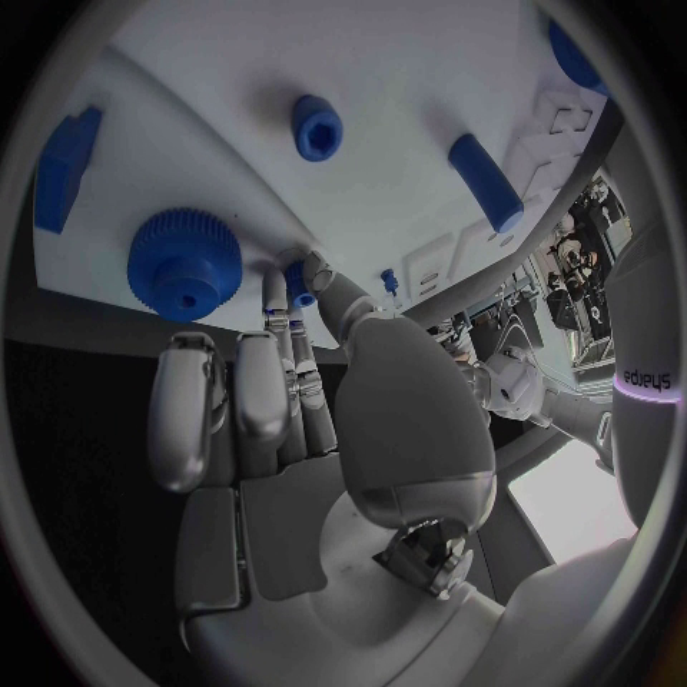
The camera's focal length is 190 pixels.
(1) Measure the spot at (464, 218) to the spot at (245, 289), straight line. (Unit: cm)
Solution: 18.6cm.
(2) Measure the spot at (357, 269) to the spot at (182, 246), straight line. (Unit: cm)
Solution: 12.7cm.
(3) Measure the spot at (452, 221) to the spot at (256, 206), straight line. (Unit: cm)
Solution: 15.1cm.
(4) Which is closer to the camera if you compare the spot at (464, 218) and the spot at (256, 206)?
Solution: The spot at (256, 206).
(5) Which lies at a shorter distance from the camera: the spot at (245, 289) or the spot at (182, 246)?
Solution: The spot at (182, 246).
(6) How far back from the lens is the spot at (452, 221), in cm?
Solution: 13.5cm.
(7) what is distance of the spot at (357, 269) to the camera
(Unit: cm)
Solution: 15.7cm.
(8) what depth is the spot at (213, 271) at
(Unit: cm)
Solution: 7.8cm.
